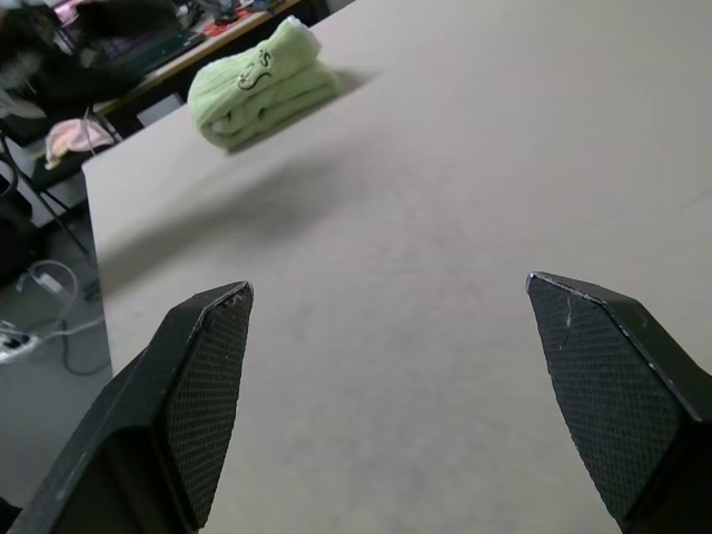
Operator: If I'm looking through this camera, how far away is the towel at pixel 265,83? Roughly is fine. Tell me briefly.
Robot: Roughly 17 inches.
Operator: Is pixel 335,307 nearer to the camera than pixel 218,444, or the other way round? Answer in a sentence.
Robot: That's pixel 218,444.
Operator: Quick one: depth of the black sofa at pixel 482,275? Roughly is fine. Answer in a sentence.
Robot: I don't see a black sofa.
